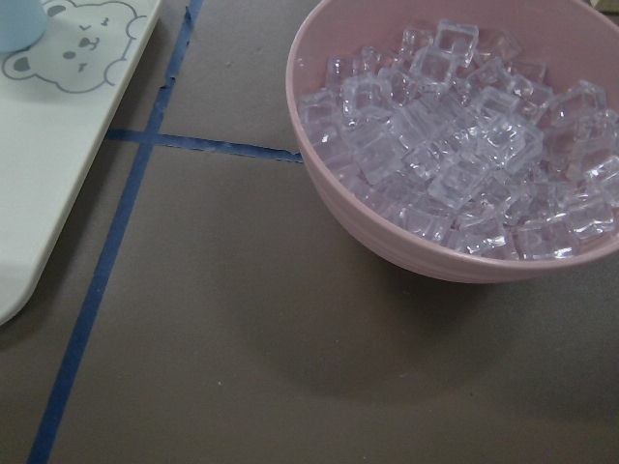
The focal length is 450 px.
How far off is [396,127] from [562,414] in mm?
187

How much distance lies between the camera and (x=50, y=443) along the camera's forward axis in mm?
231

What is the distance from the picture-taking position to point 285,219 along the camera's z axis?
296 millimetres

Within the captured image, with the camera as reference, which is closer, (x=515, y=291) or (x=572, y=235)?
(x=572, y=235)

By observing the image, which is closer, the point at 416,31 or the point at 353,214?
the point at 353,214

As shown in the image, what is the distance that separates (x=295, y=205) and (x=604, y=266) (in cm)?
20.7

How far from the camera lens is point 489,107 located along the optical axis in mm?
272

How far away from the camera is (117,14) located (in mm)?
370

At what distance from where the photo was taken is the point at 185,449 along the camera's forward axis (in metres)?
0.23

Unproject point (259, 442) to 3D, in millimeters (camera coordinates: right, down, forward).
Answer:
(-27, 110, 237)

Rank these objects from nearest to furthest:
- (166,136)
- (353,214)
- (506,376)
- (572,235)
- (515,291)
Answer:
(353,214) → (572,235) → (506,376) → (515,291) → (166,136)

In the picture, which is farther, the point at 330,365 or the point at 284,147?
the point at 284,147

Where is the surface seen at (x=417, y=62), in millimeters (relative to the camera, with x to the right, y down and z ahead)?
(69, -110, 288)

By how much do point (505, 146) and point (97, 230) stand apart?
25.4 centimetres

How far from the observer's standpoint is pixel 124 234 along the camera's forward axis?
0.936 ft

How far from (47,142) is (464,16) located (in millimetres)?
292

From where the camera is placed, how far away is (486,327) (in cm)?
27.2

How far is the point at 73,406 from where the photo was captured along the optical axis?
24.0cm

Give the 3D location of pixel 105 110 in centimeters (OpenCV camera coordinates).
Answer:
(-14.1, -8.6, 31.1)

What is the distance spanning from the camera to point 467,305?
27.7cm

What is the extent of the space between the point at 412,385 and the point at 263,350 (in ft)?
0.28

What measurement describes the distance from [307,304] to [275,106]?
0.15 meters

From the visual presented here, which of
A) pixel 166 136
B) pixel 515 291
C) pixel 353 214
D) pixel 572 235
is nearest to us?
pixel 353 214
